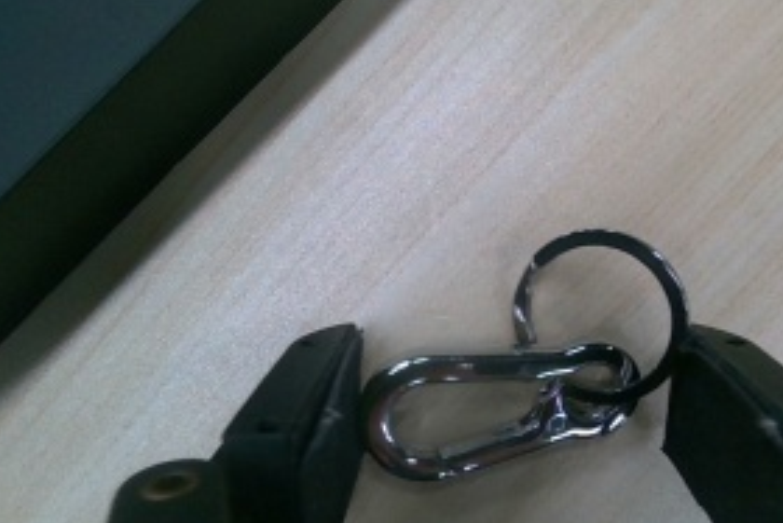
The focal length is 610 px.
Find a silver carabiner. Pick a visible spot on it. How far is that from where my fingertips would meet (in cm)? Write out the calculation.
Where the fingertips would meet: pixel (510, 370), depth ≈ 11.4 cm
Silver carabiner: pixel (563, 420), depth ≈ 11.0 cm
Forward = object depth − fingertip depth = 11.0 − 11.4 = -0.4 cm
Right of the fingertips ≈ 0.9 cm
Down from the fingertips ≈ 0.9 cm
Distance = √(forward² + right² + down²) = √((-0.4)² + 0.9² + 0.9²) = 1.3 cm
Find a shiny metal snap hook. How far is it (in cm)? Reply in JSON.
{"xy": [588, 239], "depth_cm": 11.3}
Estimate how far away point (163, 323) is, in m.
0.11
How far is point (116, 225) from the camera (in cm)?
10.7
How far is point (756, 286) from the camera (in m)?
0.12
